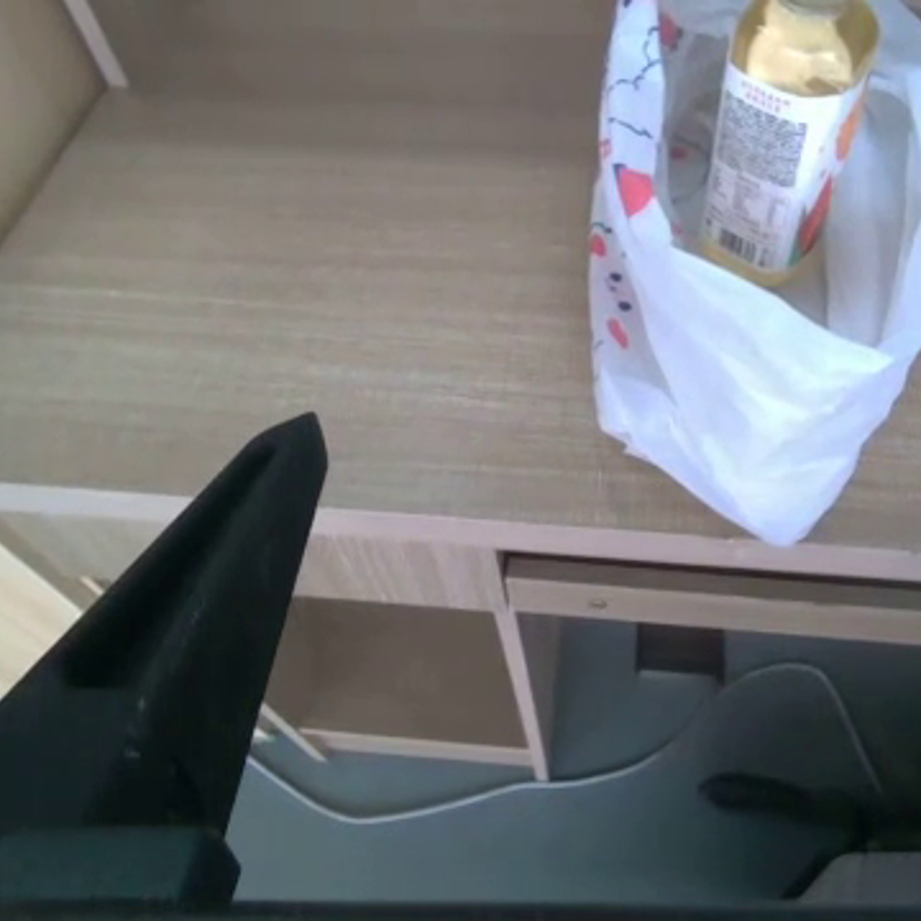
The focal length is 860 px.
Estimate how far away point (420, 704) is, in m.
0.916
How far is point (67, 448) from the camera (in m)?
0.412
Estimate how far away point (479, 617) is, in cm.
95.8
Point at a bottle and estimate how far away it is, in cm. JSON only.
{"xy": [807, 39], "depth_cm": 35.7}
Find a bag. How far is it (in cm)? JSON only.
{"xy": [750, 379], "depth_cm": 31.0}
